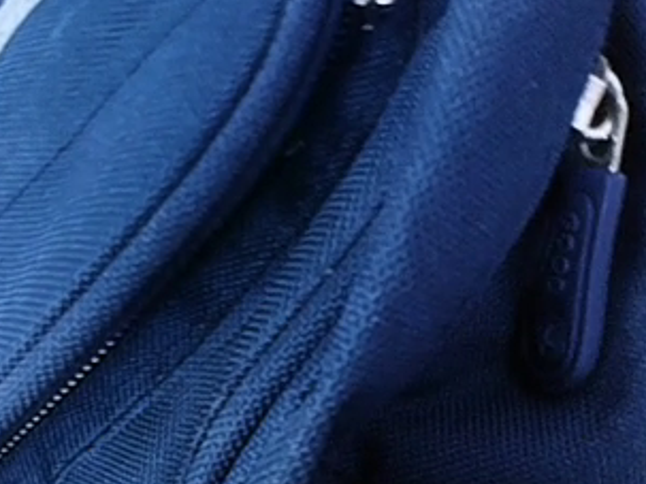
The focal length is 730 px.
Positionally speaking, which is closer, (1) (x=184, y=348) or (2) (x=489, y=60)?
(2) (x=489, y=60)

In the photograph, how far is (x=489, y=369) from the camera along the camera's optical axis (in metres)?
0.10

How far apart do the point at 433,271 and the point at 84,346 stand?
0.175 feet

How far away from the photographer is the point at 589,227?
0.310 feet

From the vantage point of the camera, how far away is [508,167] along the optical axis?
8.2cm

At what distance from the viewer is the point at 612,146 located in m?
0.10

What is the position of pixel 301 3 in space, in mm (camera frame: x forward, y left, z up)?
(93, 2, 31)

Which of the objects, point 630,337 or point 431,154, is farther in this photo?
point 630,337

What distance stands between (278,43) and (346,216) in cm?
2.5

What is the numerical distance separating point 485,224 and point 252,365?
0.103 feet

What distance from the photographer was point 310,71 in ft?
0.31

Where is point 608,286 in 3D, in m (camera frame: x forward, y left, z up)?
(0.098, -0.040, -0.007)

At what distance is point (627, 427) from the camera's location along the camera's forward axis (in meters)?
0.09

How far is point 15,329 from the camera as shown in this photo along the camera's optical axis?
0.10 meters

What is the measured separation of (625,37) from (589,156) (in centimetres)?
2.2

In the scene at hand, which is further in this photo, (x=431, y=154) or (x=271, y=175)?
(x=271, y=175)

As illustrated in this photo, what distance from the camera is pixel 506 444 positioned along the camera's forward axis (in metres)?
0.09

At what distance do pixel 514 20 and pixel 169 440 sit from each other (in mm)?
67

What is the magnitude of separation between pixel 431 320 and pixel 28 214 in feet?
0.22

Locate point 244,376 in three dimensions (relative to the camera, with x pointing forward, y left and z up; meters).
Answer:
(0.085, 0.009, -0.016)

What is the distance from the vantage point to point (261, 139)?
3.76 inches
